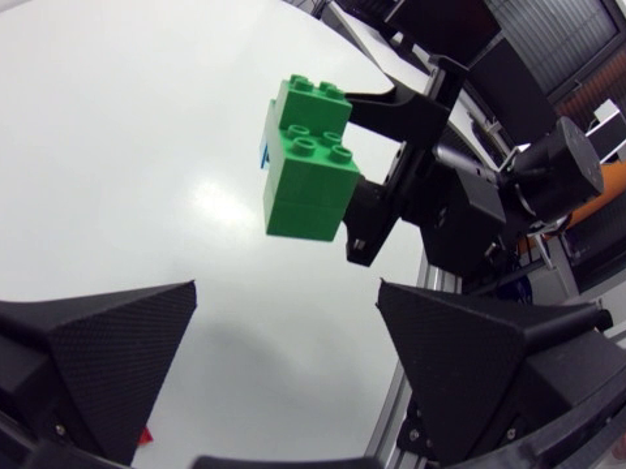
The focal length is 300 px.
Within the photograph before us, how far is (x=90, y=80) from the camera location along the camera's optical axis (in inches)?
12.94

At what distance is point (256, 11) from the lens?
0.660m

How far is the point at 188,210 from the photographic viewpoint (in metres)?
0.351

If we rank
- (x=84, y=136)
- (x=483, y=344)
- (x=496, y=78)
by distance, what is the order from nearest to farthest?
(x=483, y=344) < (x=84, y=136) < (x=496, y=78)

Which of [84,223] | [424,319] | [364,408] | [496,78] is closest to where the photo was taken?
[424,319]

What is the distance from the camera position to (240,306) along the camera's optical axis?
0.308 metres

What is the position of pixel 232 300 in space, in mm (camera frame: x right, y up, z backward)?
(-87, -74, -314)

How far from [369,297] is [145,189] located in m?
0.311

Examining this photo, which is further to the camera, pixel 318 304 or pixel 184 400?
pixel 318 304

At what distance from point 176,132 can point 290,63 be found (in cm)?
40.4

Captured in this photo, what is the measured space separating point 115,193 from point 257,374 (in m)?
0.269

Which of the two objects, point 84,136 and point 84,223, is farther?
point 84,136

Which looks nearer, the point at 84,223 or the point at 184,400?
the point at 184,400

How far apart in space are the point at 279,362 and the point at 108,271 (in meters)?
0.205

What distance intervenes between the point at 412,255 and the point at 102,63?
61.2 centimetres

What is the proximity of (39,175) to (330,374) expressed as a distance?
409 millimetres

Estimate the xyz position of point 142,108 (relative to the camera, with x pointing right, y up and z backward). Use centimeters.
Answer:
(-26.0, 19.1, -37.1)

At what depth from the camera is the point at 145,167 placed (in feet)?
1.119

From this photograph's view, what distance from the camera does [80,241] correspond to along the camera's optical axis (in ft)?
0.854

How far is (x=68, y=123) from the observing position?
0.948 ft

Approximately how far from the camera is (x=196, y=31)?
19.74 inches

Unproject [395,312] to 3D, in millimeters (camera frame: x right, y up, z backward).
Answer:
(30, -28, -102)

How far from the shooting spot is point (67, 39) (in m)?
0.315
